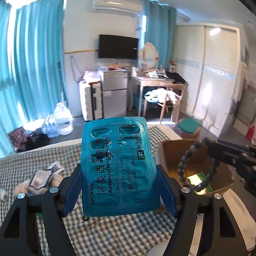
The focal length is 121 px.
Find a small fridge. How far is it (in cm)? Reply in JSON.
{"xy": [114, 92], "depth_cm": 174.8}
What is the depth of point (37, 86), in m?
1.574
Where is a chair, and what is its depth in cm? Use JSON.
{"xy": [169, 98], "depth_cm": 160.9}
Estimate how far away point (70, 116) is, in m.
1.639
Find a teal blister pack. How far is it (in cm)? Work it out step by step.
Pixel: (117, 165)
Opposite edges: (81, 170), (154, 162)
Span in the image = sqrt((154 - 81)**2 + (170 - 162)**2) = 73 px
Physical span ~ 6.4 cm
Distance = focal length * physical span / span in the image = 121 * 6.4 / 73 = 10.6 cm
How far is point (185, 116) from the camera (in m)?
2.274
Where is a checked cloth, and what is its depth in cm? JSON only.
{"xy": [104, 236], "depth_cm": 27.0}
